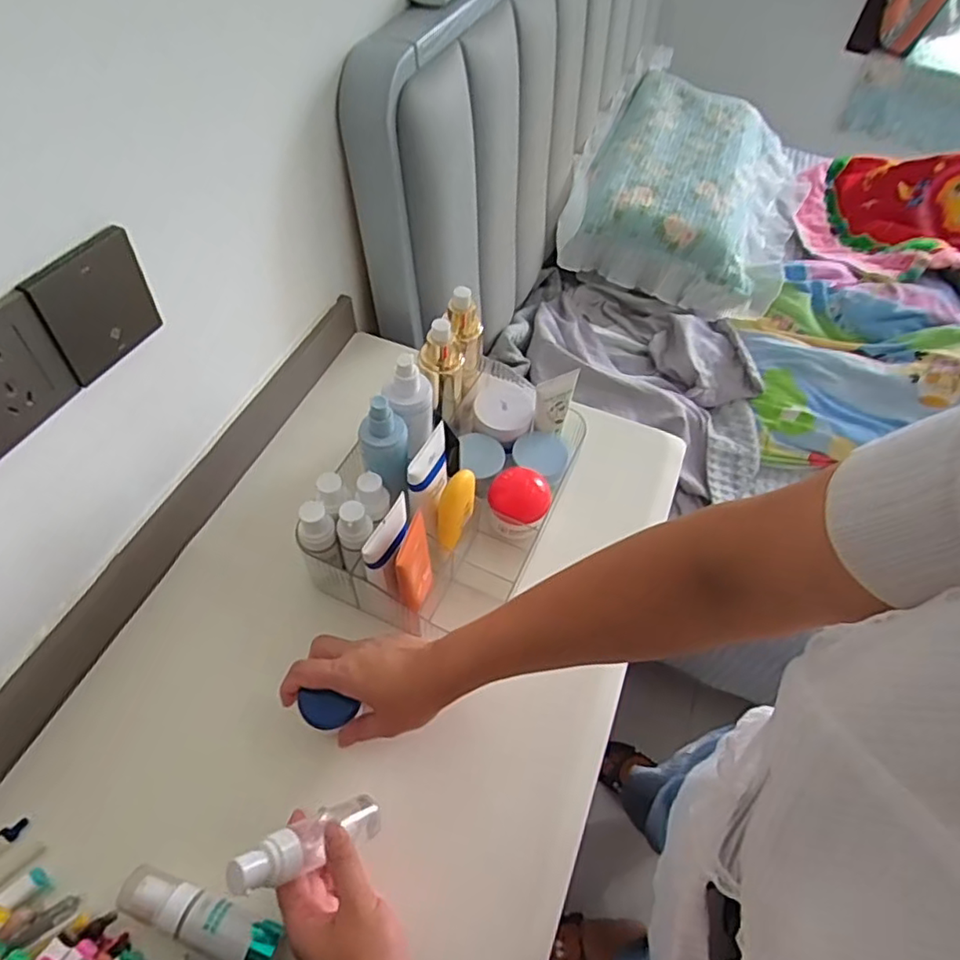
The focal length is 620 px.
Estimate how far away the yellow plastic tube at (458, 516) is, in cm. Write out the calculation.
Edges: (468, 469), (441, 550)
Physical size ≈ 8.0 cm
Apparent size = sqrt((468 - 441)^2 + (550 - 469)^2) = 85 px
Distance from the camera = focal length * physical size / apparent size = 620 * 8.0 / 85 = 58.4 cm
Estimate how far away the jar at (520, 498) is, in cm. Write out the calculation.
Edges: (518, 466), (518, 540)
Physical size ≈ 7.7 cm
Apparent size = 540 - 466 = 74 px
Distance from the camera = focal length * physical size / apparent size = 620 * 7.7 / 74 = 64.5 cm
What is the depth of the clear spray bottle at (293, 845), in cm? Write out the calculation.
Edges: (225, 885), (380, 811)
Physical size ≈ 12.1 cm
Apparent size = sqrt((380 - 225)^2 + (885 - 811)^2) = 172 px
Distance from the camera = focal length * physical size / apparent size = 620 * 12.1 / 172 = 43.6 cm
